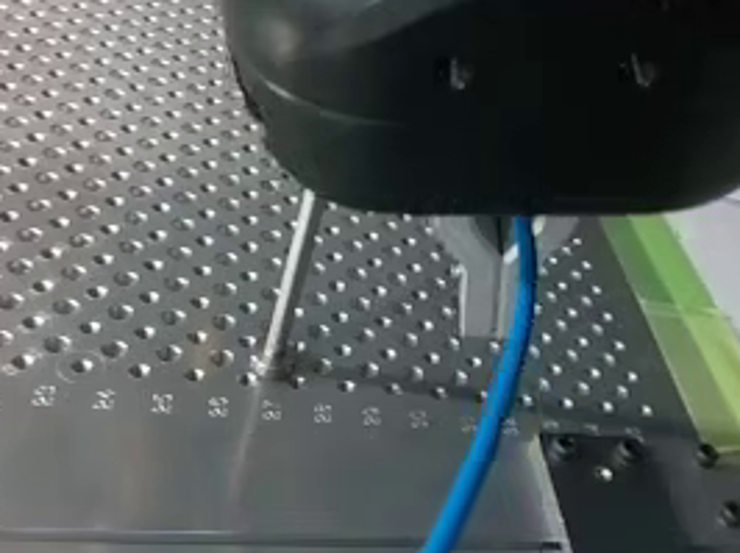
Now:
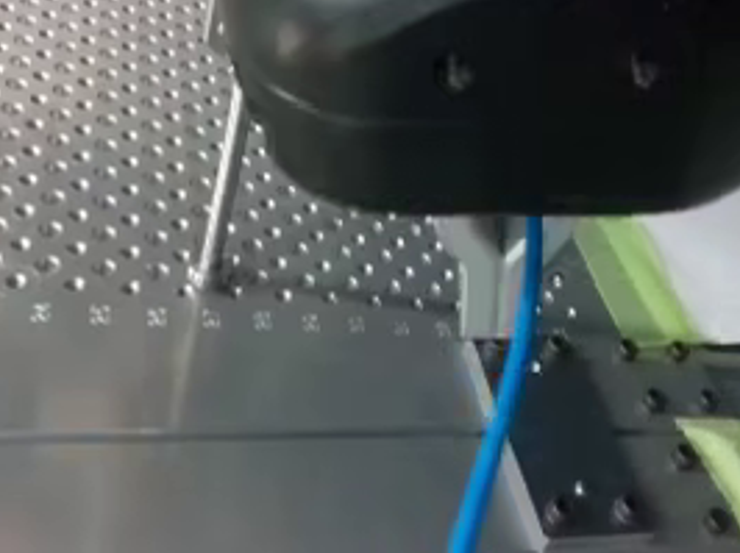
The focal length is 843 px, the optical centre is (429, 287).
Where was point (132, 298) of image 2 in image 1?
[195, 387]
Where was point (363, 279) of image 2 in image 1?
[428, 369]
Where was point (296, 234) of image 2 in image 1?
[362, 320]
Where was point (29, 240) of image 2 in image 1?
[99, 323]
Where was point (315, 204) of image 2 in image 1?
[383, 286]
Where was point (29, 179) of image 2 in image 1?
[102, 256]
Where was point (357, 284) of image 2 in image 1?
[422, 375]
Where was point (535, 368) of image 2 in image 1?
[605, 474]
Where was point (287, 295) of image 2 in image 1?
[350, 386]
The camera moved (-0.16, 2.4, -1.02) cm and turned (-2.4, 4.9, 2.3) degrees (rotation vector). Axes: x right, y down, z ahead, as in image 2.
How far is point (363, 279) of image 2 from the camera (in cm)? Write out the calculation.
In image 1: (428, 369)
Lens distortion: small
Corrected for the turn = (428, 369) rotated by (2.4, -4.9, -2.3) degrees = (358, 335)
Parallax in y = 335 - 279 = 56 px
Pixels from centre = 335 - 287 = 48 px
Depth = (focal length · move down - pixels from centre · move ahead) / parallax = (843 · 2.4 - 48 · (-1.02)) / 56 = (2023.2 - (-48.96)) / 56 = 2072.16 / 56 = 37.0 cm
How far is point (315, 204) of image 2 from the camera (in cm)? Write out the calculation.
In image 1: (383, 286)
Lens distortion: small
Corrected for the turn = (383, 286) rotated by (2.4, -4.9, -2.3) degrees = (309, 254)
Parallax in y = 254 - 204 = 50 px
Pixels from centre = 254 - 287 = -33 px
Depth = (focal length · move down - pixels from centre · move ahead) / parallax = (843 · 2.4 - (-33) · (-1.02)) / 50 = (2023.2 - 33.66) / 50 = 1989.54 / 50 = 39.8 cm
